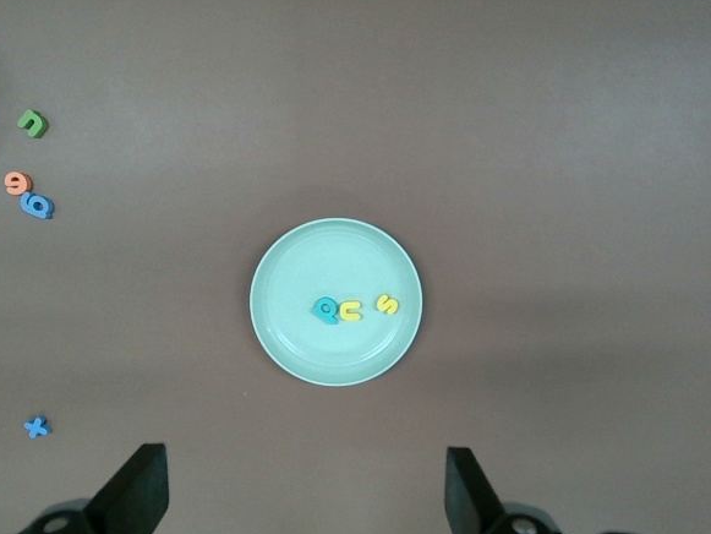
By how much, and which way, is the blue plate near (334, 295) off to the side of the gripper (mm)?
Right: 6 millimetres.
Report the distance the blue plate near (334, 295) lies ahead of the fingertips along the gripper's heading. In mm, please.
402 millimetres.
